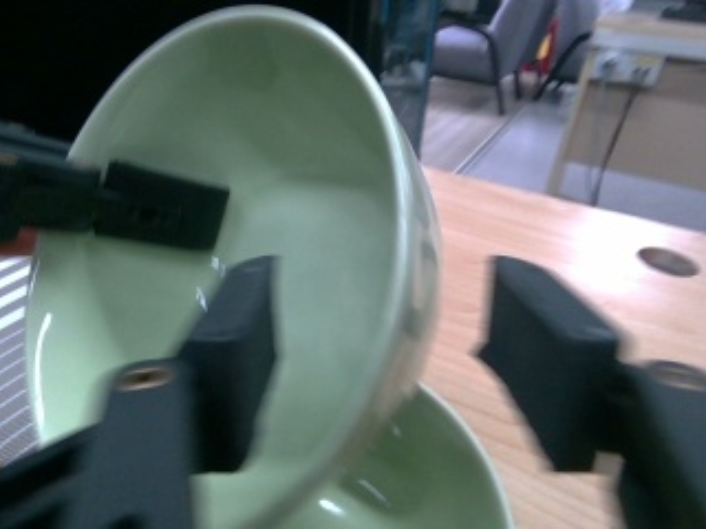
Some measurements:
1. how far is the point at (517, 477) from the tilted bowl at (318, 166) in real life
Approx. 19.4 centimeters.
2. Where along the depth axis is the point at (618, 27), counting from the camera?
Approx. 131.8 centimeters.
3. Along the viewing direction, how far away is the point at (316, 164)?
Approx. 15.5 centimeters.
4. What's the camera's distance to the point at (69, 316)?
Approx. 13.7 centimeters.
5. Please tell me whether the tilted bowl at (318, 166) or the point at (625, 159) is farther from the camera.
The point at (625, 159).
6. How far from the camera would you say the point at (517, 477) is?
Approx. 24.8 centimeters.
